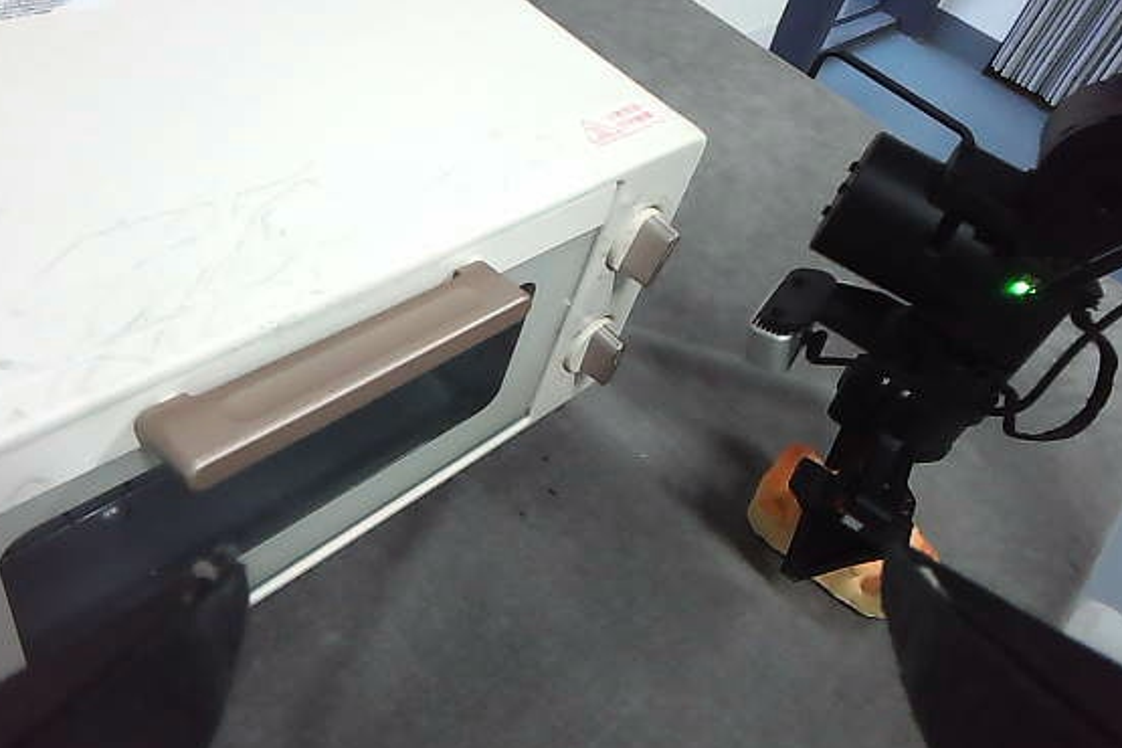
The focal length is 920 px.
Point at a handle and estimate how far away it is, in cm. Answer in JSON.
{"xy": [225, 429], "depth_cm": 25.8}
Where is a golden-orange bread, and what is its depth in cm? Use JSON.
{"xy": [775, 506], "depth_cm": 51.1}
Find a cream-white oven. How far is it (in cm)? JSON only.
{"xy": [284, 221], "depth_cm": 30.4}
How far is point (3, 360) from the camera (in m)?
0.239
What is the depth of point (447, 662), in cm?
42.9
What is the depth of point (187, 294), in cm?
27.1
